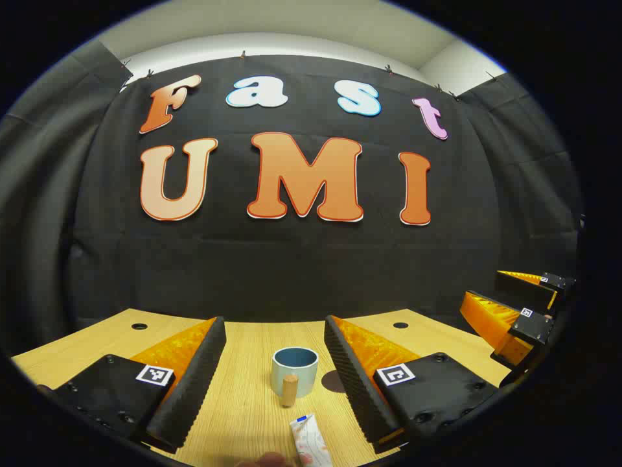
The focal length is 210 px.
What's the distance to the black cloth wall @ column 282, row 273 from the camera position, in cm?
68.2cm
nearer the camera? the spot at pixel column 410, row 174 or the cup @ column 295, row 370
the cup @ column 295, row 370
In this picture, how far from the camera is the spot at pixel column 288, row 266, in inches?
27.0in
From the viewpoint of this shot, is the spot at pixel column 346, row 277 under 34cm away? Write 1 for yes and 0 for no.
0
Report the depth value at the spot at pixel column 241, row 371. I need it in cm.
32.1cm
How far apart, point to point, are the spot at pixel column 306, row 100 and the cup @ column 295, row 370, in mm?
956mm
